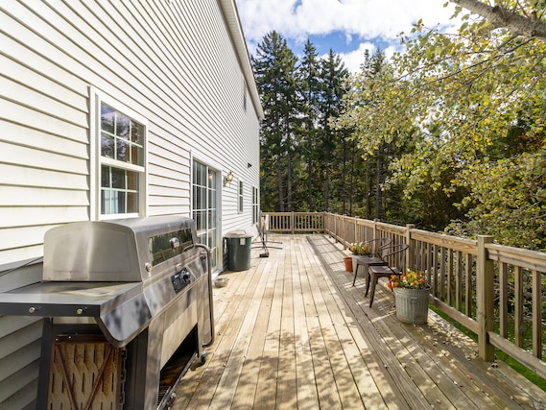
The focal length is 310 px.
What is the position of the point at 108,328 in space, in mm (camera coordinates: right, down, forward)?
(-637, 481, 1215)

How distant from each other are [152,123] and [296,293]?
3087 millimetres

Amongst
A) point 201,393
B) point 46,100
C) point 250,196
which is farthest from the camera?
point 250,196

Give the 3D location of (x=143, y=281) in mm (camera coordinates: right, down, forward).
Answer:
(-647, 384, 1556)

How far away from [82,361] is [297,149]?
64.1 ft

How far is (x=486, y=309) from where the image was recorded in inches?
104

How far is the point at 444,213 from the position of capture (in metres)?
13.8

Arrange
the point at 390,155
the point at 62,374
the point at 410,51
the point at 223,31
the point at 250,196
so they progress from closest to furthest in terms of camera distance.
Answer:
the point at 62,374 → the point at 410,51 → the point at 223,31 → the point at 250,196 → the point at 390,155

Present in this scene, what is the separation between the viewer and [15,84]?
1.62 meters

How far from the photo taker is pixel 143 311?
145cm

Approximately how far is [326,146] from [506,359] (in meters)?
18.3

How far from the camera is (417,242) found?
410cm

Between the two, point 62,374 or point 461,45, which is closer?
point 62,374

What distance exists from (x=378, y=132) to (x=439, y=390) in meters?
3.18

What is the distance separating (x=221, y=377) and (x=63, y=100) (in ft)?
7.37

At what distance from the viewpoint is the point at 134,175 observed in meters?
2.98

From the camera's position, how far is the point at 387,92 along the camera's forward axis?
3.91 m

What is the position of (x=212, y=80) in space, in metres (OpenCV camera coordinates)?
(-1.13, -2.33, 5.76)

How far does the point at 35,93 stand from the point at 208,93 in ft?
13.2

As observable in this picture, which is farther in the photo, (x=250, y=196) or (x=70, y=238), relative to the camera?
(x=250, y=196)

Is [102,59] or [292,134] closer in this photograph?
[102,59]

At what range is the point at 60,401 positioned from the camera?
1454 millimetres

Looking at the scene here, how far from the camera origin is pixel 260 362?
104 inches
